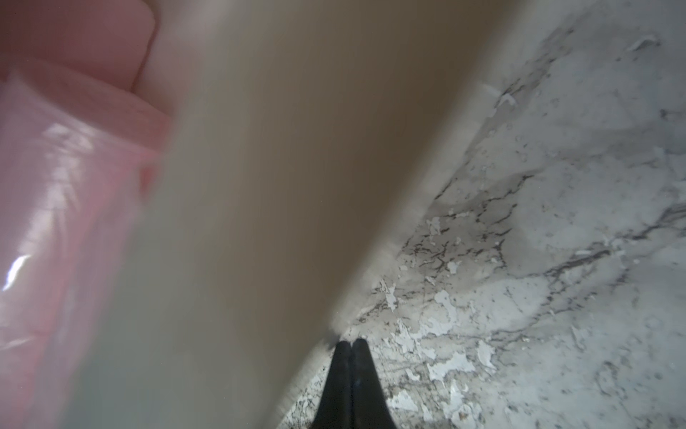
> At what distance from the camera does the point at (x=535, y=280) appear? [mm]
135 mm from the camera.
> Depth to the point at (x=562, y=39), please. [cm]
Roughly 13.2 cm from the viewpoint.
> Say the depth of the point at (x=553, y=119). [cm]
Around 13.3 cm.
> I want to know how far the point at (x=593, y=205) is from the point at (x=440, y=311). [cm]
Looks like 9.7 cm.
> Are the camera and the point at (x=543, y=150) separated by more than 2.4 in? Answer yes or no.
Yes
